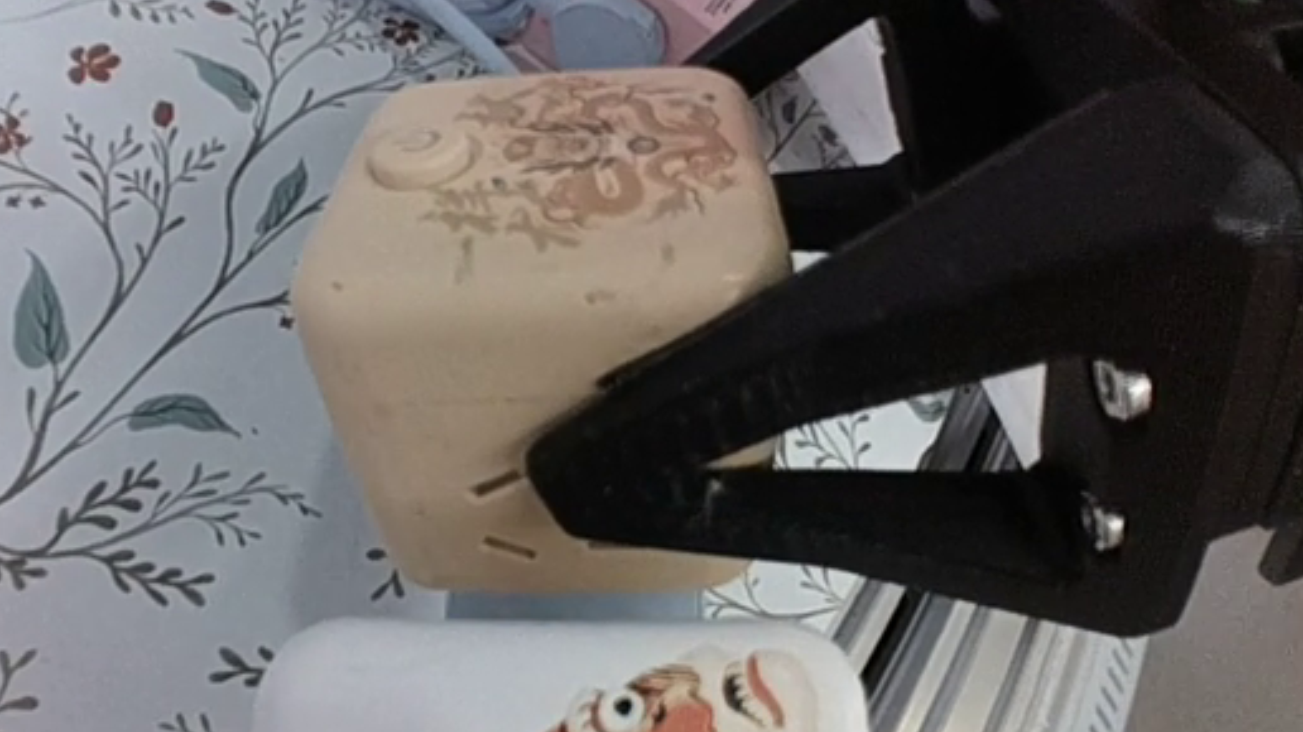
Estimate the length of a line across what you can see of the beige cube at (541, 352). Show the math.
Actual size ≈ 7.2 cm
Edge pixels: (541, 76), (541, 591)
Size in pixels = 591 - 76 = 515 px
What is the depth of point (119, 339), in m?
0.19
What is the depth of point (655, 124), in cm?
10.6
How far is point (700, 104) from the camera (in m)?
0.11
